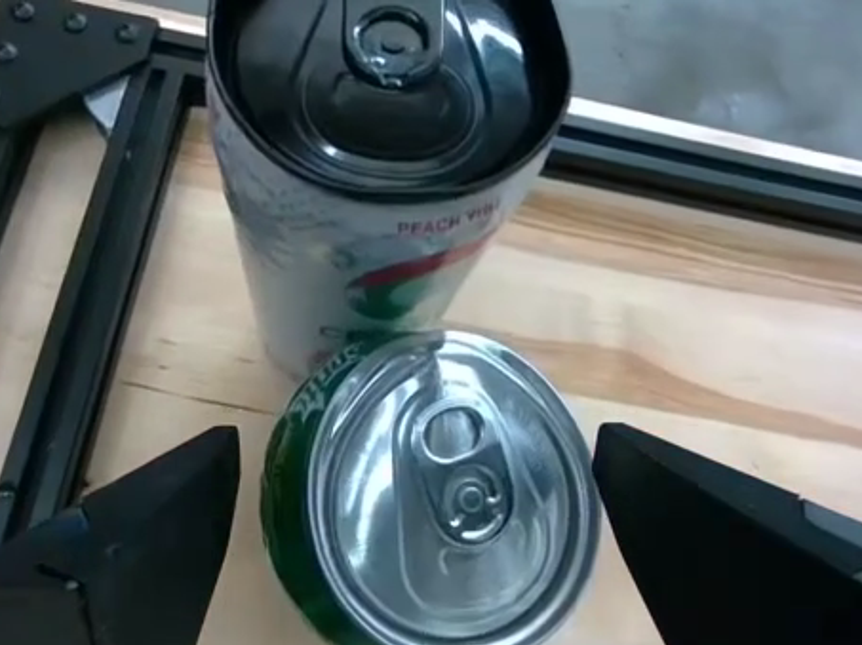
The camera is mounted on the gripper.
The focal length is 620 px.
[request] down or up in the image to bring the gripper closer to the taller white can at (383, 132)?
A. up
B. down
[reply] A
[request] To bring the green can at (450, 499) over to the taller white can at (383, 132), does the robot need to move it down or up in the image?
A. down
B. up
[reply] B
